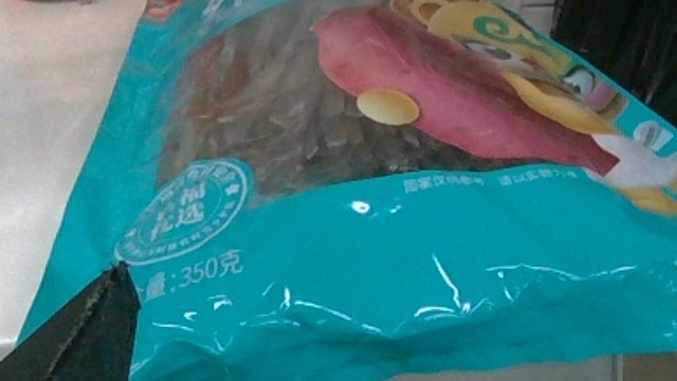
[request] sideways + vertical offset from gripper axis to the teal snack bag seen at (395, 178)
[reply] right 0.2 cm / down 3.9 cm
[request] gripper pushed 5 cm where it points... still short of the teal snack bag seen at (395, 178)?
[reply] yes
